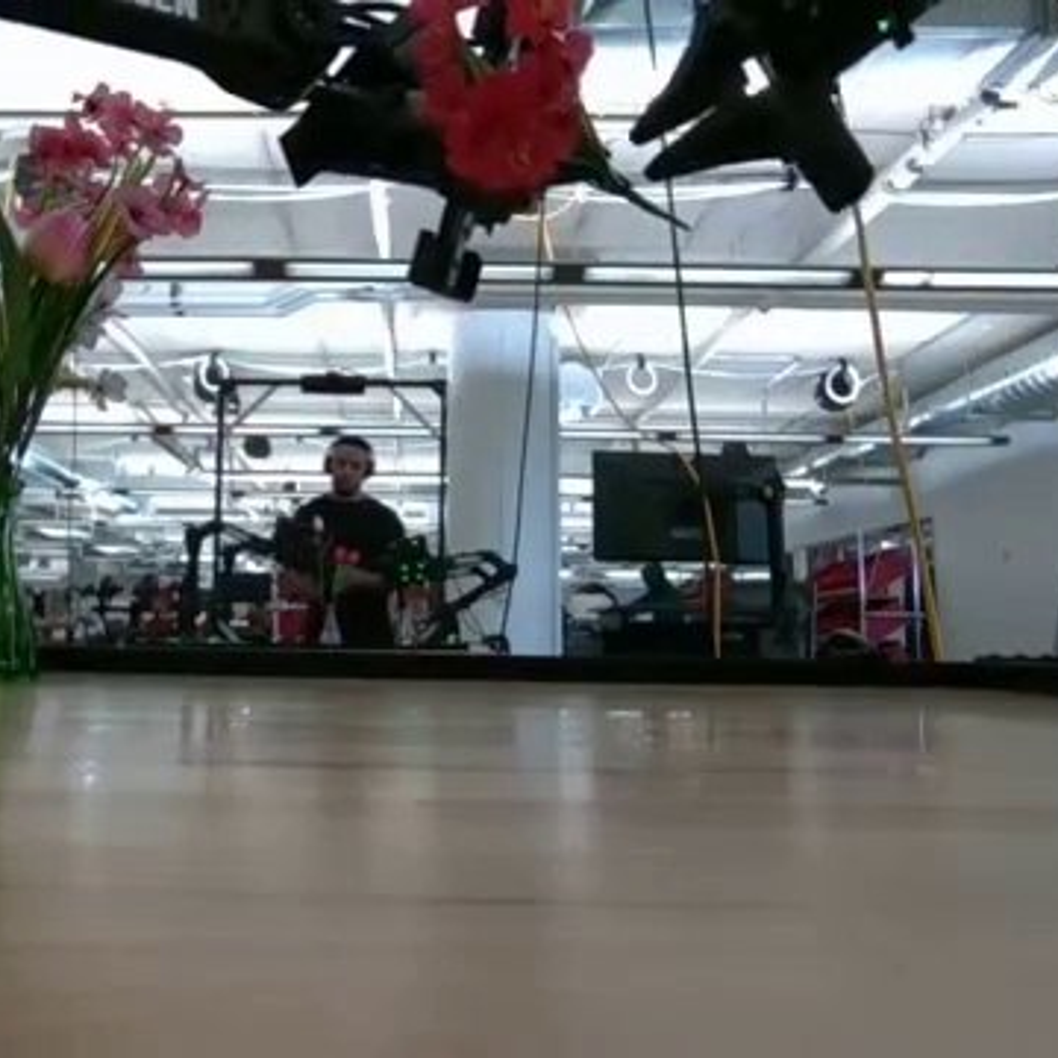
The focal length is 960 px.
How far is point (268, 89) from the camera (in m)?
0.624
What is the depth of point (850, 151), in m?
0.465
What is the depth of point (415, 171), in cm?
59.3
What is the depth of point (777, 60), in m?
0.499
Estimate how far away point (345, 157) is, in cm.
62.1
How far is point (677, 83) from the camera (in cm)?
54.7
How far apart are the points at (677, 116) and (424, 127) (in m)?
0.149
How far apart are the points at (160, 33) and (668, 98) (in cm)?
30.3
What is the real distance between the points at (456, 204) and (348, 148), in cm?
8.5
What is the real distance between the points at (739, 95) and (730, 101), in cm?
1.0
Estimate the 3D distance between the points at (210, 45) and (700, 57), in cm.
28.9
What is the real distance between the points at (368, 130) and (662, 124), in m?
0.177
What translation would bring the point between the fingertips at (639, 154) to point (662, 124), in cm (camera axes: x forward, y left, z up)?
0.0, -1.4, 1.7
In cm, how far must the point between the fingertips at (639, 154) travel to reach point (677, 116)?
3.1
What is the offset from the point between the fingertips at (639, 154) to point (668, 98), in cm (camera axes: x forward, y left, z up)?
-1.4, -1.3, 2.7
